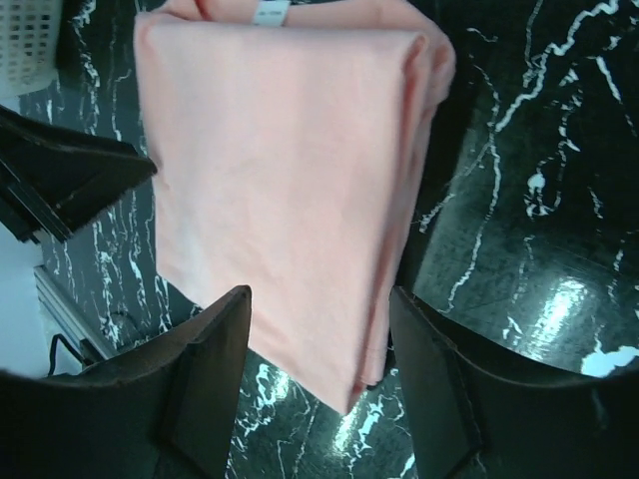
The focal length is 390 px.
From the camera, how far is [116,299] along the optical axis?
0.508 meters

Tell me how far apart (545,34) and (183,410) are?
0.591 ft

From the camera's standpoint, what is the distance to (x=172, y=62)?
252 mm

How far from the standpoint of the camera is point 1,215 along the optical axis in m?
0.242

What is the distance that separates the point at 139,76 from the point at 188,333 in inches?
9.74

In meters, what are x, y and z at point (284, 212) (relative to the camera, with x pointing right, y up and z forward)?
(-0.023, 0.018, 0.225)

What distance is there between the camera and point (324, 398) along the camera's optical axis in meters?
0.257

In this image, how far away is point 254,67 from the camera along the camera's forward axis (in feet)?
0.685

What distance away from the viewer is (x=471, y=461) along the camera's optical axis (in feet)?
0.233

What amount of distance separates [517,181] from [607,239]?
42mm

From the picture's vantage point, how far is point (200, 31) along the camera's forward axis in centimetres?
22.9

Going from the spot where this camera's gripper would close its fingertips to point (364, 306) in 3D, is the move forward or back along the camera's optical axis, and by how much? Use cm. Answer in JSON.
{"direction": "forward", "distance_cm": 5.8}

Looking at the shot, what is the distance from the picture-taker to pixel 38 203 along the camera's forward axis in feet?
0.805

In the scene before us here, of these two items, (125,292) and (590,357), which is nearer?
(590,357)

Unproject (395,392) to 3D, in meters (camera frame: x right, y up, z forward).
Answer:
(0.046, -0.095, 0.248)

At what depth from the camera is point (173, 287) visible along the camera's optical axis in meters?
0.401

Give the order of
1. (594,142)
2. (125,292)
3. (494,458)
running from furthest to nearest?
(125,292)
(594,142)
(494,458)

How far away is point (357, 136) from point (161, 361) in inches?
5.20

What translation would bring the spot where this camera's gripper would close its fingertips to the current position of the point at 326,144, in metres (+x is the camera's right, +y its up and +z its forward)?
(0.003, 0.068, 0.042)

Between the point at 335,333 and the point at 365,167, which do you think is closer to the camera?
the point at 365,167

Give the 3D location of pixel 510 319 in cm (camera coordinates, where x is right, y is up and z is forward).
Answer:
(9.2, -3.7, 19.0)

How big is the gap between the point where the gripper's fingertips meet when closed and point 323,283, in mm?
71

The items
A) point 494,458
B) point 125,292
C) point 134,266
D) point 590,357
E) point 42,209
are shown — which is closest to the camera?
point 494,458

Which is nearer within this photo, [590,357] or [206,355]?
[206,355]

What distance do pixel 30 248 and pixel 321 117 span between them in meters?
0.749

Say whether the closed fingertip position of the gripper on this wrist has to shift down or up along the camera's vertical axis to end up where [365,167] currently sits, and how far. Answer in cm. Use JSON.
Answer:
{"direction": "up", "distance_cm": 5.5}
